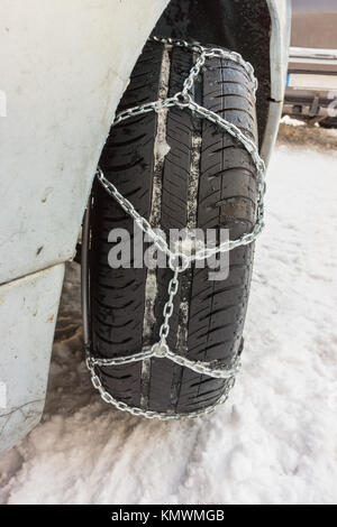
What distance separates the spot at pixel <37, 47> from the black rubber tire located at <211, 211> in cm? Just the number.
35.8
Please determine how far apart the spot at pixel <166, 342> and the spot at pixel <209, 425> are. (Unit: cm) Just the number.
25.4
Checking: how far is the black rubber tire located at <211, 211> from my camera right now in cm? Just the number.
96.9
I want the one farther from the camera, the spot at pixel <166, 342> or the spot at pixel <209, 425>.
spot at pixel <209, 425>
